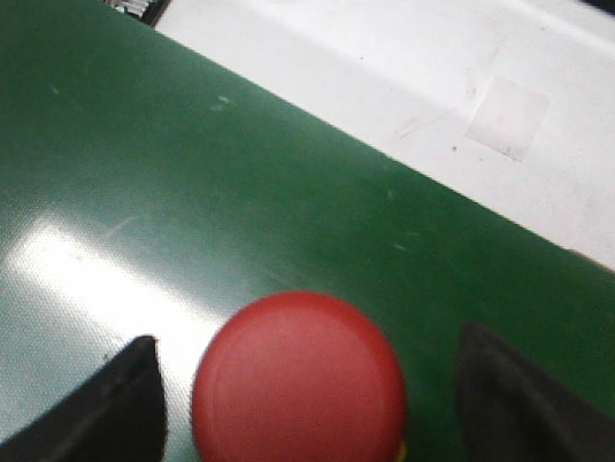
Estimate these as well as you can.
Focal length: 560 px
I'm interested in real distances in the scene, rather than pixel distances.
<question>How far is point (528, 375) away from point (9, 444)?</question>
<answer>roughly 0.076 m</answer>
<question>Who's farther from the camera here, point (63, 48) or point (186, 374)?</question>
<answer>Looks like point (63, 48).</answer>
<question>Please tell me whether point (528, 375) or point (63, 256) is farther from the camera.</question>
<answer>Point (63, 256), it's more distant.</answer>
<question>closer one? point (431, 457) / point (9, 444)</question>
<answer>Point (9, 444) is nearer the lens.</answer>
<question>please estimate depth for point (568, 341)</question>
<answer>Around 0.178 m.</answer>
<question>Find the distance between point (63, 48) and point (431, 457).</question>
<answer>0.187 m</answer>
